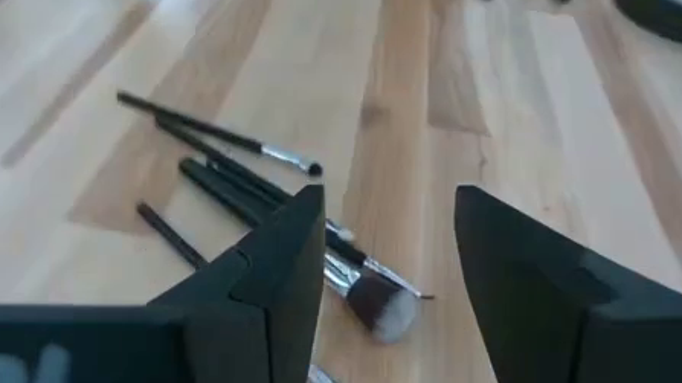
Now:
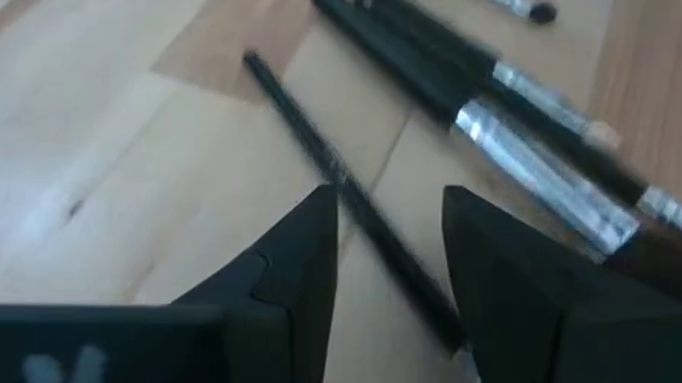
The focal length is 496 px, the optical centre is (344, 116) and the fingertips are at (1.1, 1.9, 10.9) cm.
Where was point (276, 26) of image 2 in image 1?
[154, 185]
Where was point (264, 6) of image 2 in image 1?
[144, 172]
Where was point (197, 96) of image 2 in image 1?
[106, 236]
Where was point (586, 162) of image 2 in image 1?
[338, 248]
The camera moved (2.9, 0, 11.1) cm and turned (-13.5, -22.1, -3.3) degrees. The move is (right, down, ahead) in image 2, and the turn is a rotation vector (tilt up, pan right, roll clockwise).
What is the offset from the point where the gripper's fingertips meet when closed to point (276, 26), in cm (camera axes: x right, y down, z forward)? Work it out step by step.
In image 1: (154, 185)
Lens distortion: small
With the camera's turn undone = (154, 185) rotated by (13.5, 22.1, 3.3) degrees = (355, 61)
Parallax in x = 355 - 276 = 79 px
Pixels from centre = 355 - 344 = 11 px
Depth = (focal length * move right - pixels from centre * move ahead) / parallax = (496 * 2.9 - 11 * 11.1) / 79 = (1438.4 - 122.1) / 79 = 1316.3 / 79 = 16.7 cm
Right of the camera = (x - centre x) * depth / focal length = (276 - 344) * 16.7 / 496 = -2.3 cm
Down from the camera = (y - centre y) * depth / focal length = (26 - 116) * 16.7 / 496 = -3.0 cm
From the fingertips = (right, down, depth) - fingertips = (-2.3, -3.0, 16.7) - (1.1, 1.9, 10.9) = (-3.4, -4.9, 5.8) cm
Between the fingers? no
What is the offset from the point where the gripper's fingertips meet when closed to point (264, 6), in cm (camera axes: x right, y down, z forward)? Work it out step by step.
In image 1: (144, 172)
Lens distortion: small
With the camera's turn undone = (144, 172) rotated by (13.5, 22.1, 3.3) degrees = (346, 48)
Parallax in x = 346 - 264 = 82 px
Pixels from centre = 346 - 344 = 2 px
Depth = (focal length * move right - pixels from centre * move ahead) / parallax = (496 * 2.9 - 2 * 11.1) / 82 = (1438.4 - 22.2) / 82 = 1416.2 / 82 = 17.3 cm
Right of the camera = (x - centre x) * depth / focal length = (264 - 344) * 17.3 / 496 = -2.8 cm
Down from the camera = (y - centre y) * depth / focal length = (6 - 116) * 17.3 / 496 = -3.8 cm
From the fingertips = (right, down, depth) - fingertips = (-2.8, -3.8, 17.3) - (1.1, 1.9, 10.9) = (-3.9, -5.7, 6.4) cm
Between the fingers? no
